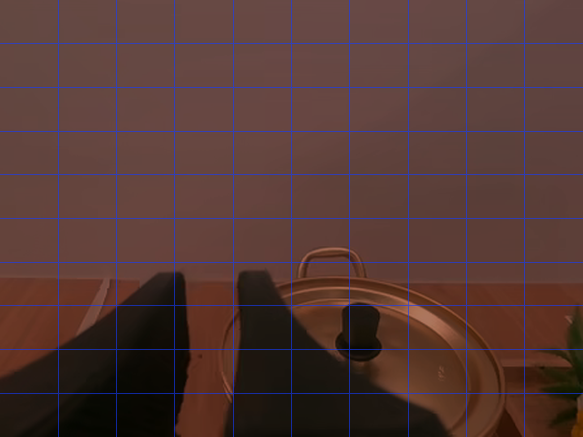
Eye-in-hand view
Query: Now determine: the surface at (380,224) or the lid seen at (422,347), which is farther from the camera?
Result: The surface at (380,224).
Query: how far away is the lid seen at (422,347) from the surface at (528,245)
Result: About 26.5 centimeters.
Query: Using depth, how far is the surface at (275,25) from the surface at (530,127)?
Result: About 25.5 centimeters.
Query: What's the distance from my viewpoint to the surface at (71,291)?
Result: About 50.1 centimeters.
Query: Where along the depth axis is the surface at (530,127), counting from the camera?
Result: About 47.6 centimeters.
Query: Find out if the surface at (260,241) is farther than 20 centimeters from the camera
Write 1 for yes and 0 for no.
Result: 1
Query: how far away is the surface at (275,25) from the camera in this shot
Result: About 42.4 centimeters.
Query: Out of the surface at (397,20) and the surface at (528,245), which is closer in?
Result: The surface at (397,20).
